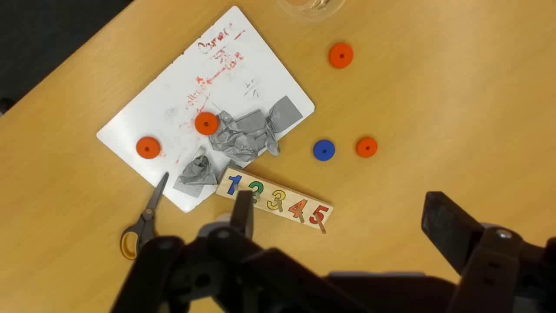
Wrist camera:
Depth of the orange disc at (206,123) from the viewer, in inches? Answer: 20.5 inches
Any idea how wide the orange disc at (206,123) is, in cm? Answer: 3.8 centimeters
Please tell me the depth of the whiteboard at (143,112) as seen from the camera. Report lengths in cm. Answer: 50.9 centimeters
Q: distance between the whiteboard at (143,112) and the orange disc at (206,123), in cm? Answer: 9.9 centimeters
